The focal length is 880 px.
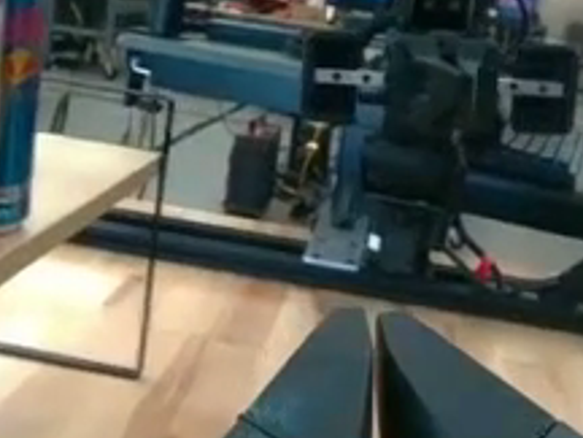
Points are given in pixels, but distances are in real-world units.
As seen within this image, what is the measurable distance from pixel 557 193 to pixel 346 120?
516 millimetres

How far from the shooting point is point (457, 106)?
21.27 inches

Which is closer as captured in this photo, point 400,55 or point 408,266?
point 400,55

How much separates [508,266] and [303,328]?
0.294m

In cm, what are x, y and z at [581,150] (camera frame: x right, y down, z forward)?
(41.6, -9.9, 125.0)

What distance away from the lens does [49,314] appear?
640mm

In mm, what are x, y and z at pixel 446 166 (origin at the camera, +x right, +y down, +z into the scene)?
(130, -44, 732)

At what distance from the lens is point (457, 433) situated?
0.240 ft

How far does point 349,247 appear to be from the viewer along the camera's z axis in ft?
2.700

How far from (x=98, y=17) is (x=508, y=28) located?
4033 millimetres

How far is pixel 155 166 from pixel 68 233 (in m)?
0.137

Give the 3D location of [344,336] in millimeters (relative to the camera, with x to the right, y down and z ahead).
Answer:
(6, 13, 97)

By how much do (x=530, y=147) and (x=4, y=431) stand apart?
2.525ft

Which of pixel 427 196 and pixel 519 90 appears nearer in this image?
pixel 519 90

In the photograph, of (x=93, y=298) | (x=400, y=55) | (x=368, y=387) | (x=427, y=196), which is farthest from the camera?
(x=427, y=196)

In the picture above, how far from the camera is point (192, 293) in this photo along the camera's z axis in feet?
2.379

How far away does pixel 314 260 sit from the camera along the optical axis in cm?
78.2

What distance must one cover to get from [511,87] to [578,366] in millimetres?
234

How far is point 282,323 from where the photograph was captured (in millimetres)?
687

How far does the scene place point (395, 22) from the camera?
62.4cm

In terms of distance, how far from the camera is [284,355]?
0.632 m

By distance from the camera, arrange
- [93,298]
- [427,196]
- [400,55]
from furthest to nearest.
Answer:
[427,196] > [93,298] > [400,55]

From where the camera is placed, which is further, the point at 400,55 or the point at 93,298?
the point at 93,298
